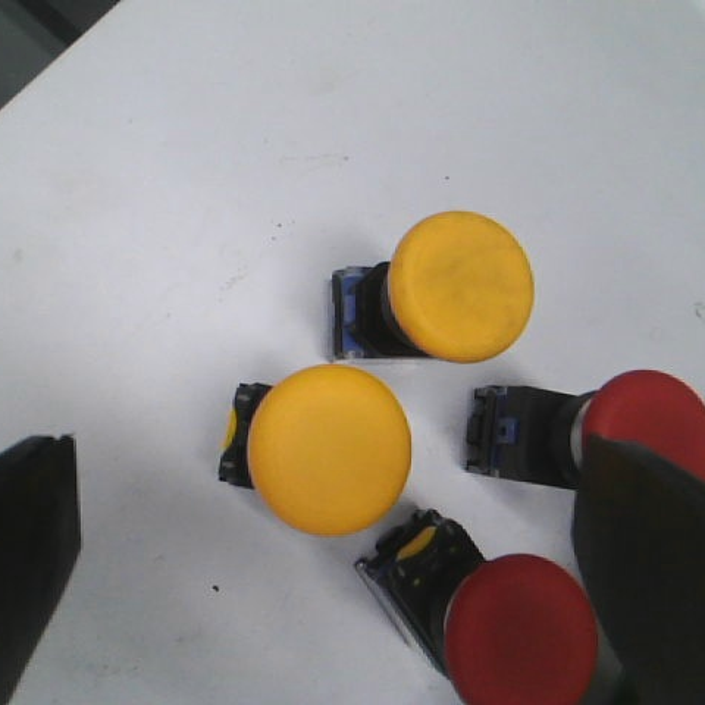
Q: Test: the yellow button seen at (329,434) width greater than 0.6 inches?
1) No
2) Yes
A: 2
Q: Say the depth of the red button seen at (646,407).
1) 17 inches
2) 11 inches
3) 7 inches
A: 3
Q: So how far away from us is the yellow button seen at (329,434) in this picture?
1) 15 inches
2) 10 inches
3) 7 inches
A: 3
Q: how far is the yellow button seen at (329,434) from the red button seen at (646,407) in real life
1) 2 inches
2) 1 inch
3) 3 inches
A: 3
